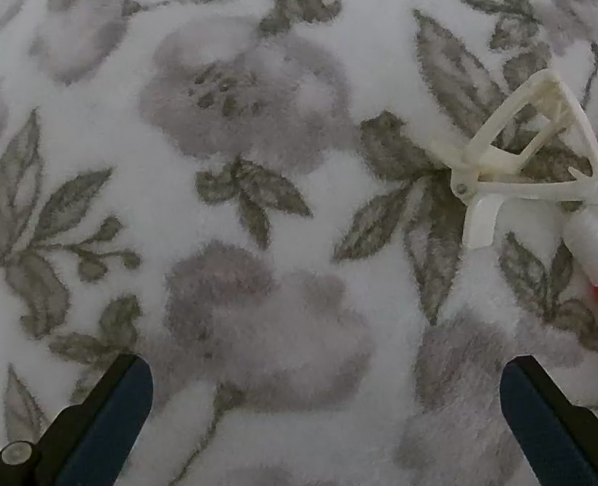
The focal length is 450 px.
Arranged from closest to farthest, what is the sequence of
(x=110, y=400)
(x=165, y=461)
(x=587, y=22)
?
(x=110, y=400) < (x=165, y=461) < (x=587, y=22)

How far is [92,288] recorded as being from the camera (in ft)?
0.44

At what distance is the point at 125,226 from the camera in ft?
0.45

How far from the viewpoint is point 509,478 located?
0.12 meters

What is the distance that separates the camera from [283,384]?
0.13 m

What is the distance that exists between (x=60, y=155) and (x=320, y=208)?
0.10 metres

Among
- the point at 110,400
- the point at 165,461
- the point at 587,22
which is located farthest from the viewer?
the point at 587,22

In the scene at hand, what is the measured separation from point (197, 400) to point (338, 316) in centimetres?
5.0

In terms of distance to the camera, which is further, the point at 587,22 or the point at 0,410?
the point at 587,22

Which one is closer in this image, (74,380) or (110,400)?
(110,400)

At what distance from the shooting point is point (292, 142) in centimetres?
14.1

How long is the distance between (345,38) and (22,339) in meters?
0.15

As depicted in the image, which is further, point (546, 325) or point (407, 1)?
point (407, 1)

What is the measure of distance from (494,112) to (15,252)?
0.18m

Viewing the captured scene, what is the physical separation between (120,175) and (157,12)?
0.07 m

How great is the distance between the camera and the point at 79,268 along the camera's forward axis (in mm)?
136

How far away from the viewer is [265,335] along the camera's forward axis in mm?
131

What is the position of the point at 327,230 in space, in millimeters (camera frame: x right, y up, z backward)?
(9, 4, -136)

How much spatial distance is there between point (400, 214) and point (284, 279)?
4.0 centimetres

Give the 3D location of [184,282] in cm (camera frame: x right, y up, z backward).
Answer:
(-3.5, -1.2, -13.4)

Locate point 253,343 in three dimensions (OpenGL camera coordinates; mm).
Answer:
(-14, -30, -131)

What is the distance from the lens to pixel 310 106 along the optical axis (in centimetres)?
14.3

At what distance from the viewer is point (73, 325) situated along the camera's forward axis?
0.13 metres
